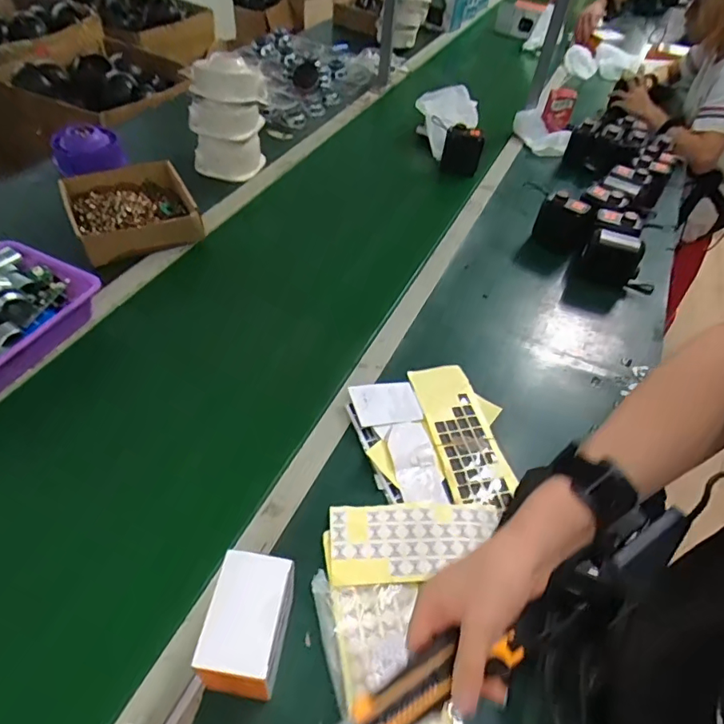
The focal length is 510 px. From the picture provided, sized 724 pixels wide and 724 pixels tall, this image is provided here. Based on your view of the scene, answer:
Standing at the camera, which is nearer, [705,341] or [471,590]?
[471,590]

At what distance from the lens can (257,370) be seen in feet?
3.556

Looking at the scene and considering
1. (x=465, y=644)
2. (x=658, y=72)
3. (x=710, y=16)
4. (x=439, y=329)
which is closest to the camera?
(x=465, y=644)

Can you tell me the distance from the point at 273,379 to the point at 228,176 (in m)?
0.468

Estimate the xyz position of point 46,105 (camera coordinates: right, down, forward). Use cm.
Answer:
(-92.7, -75.5, 148.6)

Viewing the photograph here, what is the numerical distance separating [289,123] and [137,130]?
1.553ft

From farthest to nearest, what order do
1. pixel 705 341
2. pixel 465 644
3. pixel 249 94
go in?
pixel 249 94, pixel 705 341, pixel 465 644

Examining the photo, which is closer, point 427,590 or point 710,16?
point 427,590

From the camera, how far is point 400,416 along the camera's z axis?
712mm

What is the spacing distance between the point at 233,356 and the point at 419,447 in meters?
0.546

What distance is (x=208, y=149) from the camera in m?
1.072

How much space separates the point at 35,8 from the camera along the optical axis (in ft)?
5.953

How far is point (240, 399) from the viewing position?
1.112 m

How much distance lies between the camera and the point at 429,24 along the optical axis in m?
1.679

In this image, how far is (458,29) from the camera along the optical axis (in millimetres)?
1758

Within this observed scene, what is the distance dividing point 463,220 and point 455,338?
0.411m

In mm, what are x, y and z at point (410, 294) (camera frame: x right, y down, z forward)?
(87, -122, 913)

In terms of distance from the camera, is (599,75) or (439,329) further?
(599,75)

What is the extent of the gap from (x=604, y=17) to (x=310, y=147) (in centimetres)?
111.8

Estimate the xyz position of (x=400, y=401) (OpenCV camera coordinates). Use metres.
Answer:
(0.056, 0.057, 0.730)

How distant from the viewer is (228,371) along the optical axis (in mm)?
1092

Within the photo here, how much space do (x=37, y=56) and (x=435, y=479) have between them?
1.909 meters

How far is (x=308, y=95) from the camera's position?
1.325 metres
